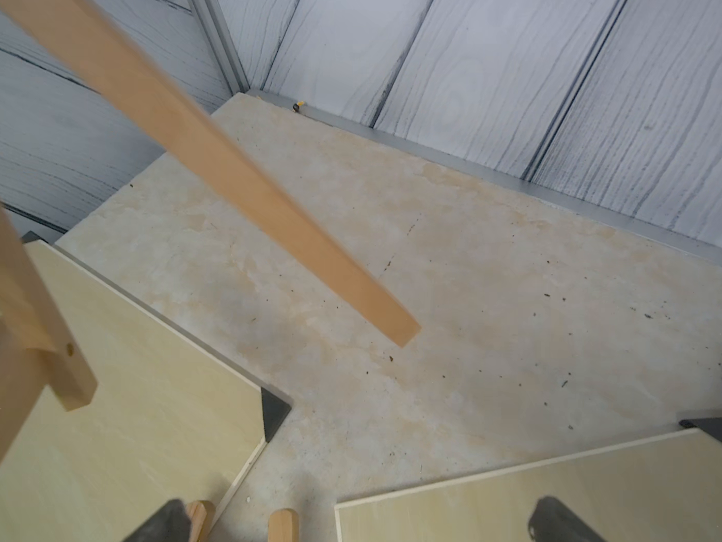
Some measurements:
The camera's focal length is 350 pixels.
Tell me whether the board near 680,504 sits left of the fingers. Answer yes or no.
no

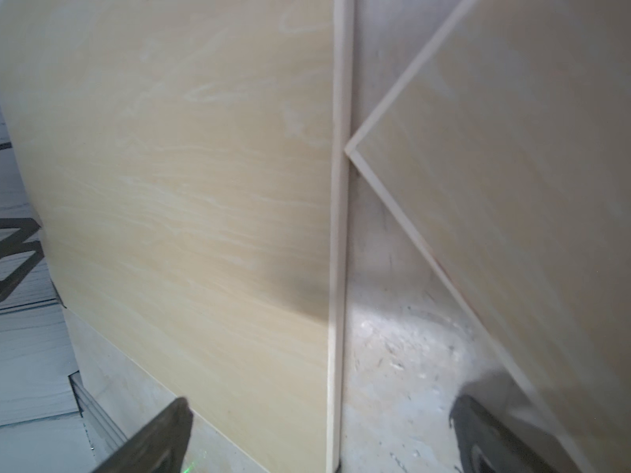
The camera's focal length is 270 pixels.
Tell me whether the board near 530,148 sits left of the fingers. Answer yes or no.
no

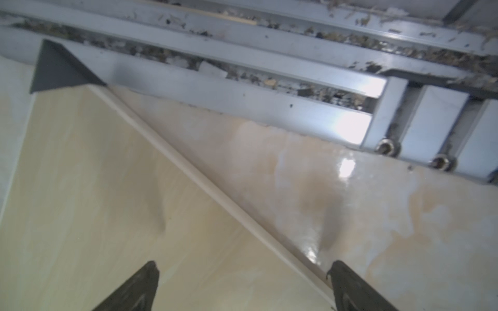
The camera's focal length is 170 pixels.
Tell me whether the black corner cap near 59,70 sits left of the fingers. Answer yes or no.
yes

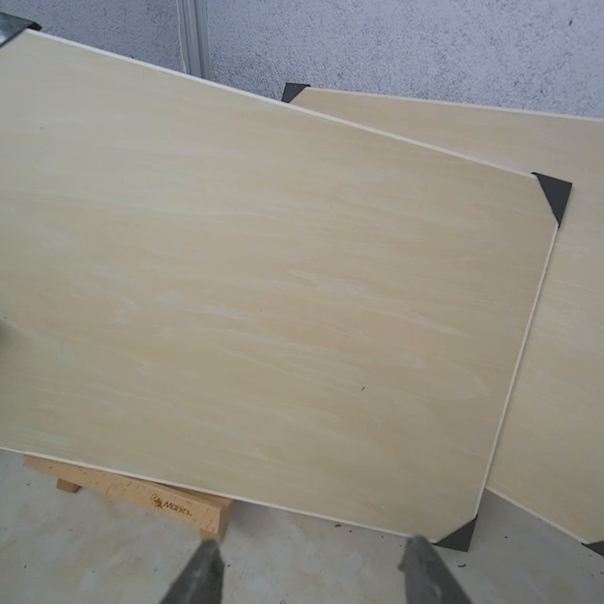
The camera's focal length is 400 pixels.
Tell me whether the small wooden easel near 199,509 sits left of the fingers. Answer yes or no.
yes

